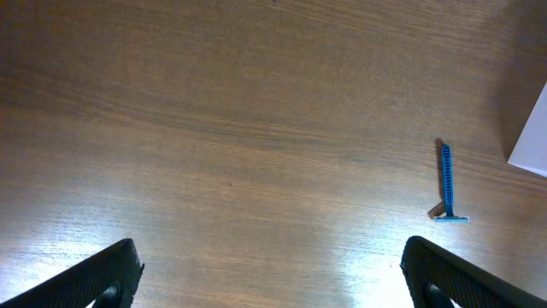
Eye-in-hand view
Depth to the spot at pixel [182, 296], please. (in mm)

401 millimetres.

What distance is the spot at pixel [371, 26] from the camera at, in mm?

360 millimetres.

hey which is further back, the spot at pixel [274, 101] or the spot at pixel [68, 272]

The spot at pixel [274, 101].

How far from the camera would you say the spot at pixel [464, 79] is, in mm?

379 millimetres.

